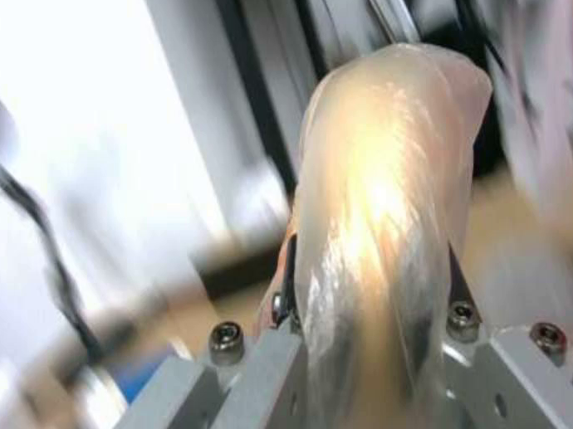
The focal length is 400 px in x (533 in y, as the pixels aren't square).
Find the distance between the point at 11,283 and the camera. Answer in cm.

It's 104.8 cm away.

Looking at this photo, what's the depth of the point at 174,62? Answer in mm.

It's roughly 798 mm from the lens.

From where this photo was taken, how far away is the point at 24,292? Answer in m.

That's 1.048 m.

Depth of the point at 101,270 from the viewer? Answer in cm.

Close to 94.5 cm.

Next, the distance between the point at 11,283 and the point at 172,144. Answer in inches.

I'd say 22.3 in.

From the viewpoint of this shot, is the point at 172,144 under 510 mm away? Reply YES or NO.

NO

